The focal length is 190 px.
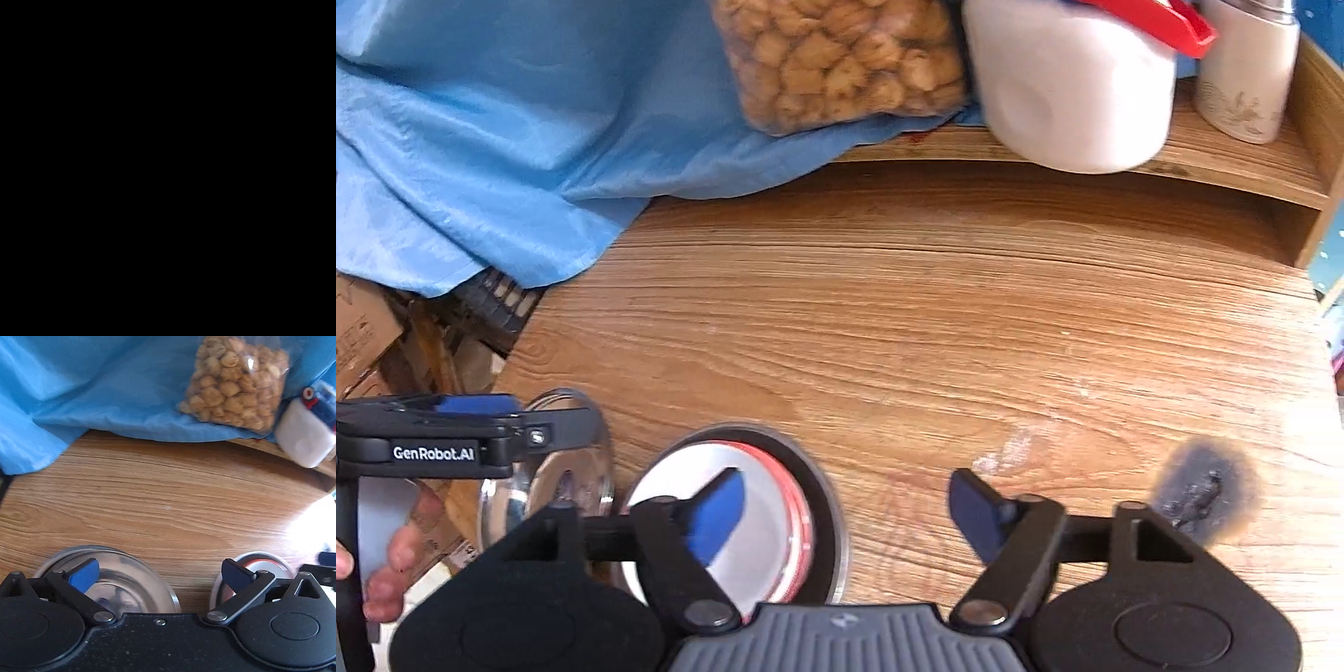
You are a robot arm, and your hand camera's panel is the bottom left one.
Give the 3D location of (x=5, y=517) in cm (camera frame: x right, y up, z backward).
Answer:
(-24.9, -1.8, -22.0)

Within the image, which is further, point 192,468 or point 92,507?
point 192,468

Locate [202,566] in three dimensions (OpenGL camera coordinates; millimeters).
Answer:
(45, -80, -238)

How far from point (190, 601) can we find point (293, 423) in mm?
314

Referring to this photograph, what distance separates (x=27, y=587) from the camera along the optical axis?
0.223 feet

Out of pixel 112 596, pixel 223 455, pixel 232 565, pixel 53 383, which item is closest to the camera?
pixel 232 565

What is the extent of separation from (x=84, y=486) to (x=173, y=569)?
17.8cm

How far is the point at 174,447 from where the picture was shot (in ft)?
1.143

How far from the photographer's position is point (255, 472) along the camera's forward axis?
35.1cm

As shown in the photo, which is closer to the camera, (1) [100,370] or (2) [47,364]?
(2) [47,364]

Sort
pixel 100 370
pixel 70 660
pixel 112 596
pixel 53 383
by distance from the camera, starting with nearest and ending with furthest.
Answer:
pixel 70 660, pixel 112 596, pixel 53 383, pixel 100 370

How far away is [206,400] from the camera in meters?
0.253

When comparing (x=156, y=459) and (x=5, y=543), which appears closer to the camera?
(x=5, y=543)

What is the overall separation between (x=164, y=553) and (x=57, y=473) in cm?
21.5

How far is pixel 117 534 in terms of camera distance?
244 millimetres

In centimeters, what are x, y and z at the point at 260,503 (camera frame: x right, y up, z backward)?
(16.0, 0.2, -31.0)

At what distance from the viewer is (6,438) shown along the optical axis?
0.189m

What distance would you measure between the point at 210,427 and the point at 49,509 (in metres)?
0.276

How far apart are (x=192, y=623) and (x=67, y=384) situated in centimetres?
34.3

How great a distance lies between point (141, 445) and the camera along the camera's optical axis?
0.339 meters

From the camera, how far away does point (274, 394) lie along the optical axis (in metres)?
0.227

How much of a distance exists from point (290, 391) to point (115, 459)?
0.325 metres
